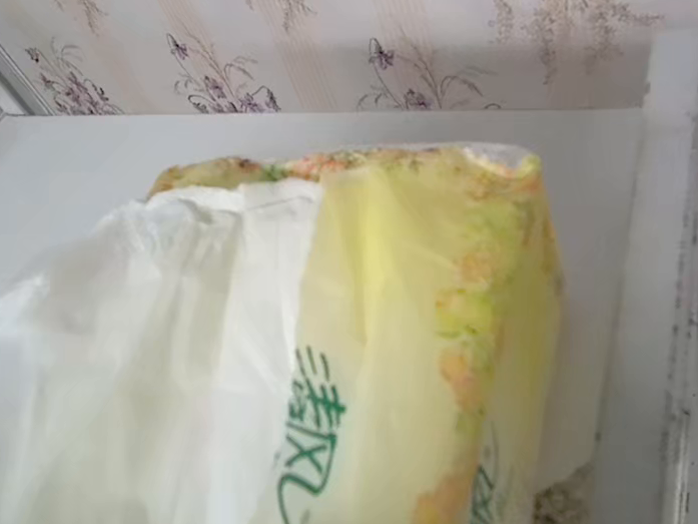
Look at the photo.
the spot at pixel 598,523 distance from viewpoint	10.4 cm
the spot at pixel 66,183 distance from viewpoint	26.3 cm
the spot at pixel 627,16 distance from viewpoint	38.1 cm
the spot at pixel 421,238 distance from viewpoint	11.1 cm
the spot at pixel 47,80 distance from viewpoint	74.9 cm
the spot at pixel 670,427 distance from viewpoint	11.0 cm
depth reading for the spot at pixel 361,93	53.5 cm
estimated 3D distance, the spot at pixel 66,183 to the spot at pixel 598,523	22.7 cm
